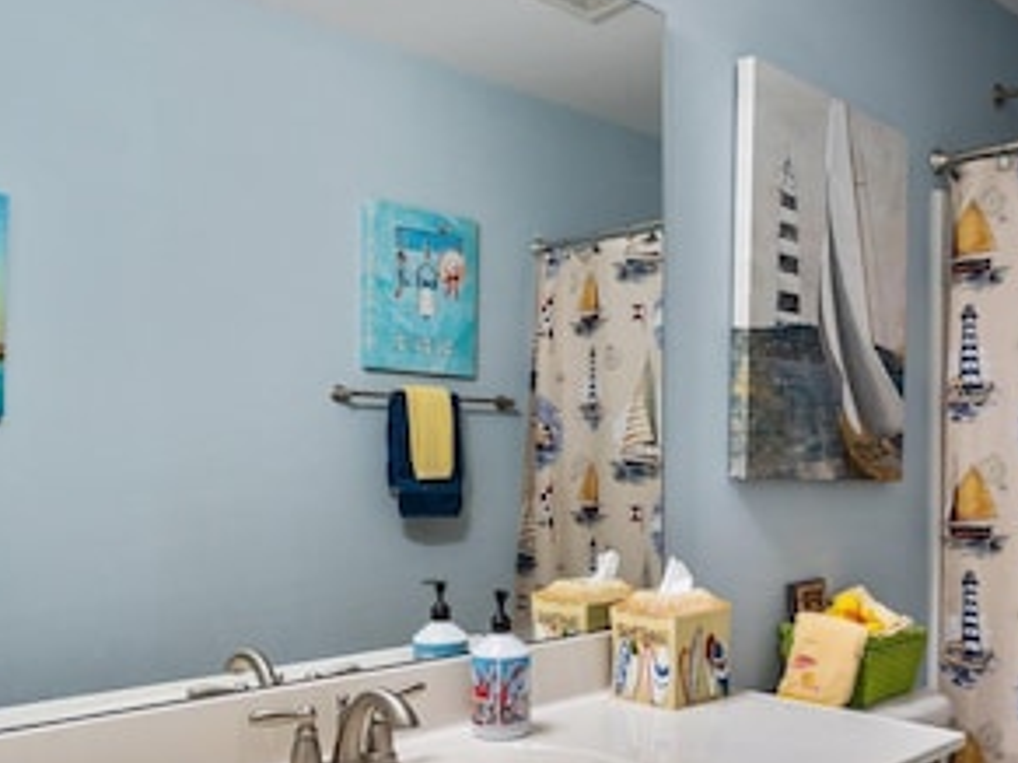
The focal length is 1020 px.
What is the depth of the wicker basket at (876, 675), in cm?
184.2
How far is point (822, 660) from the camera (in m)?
1.76
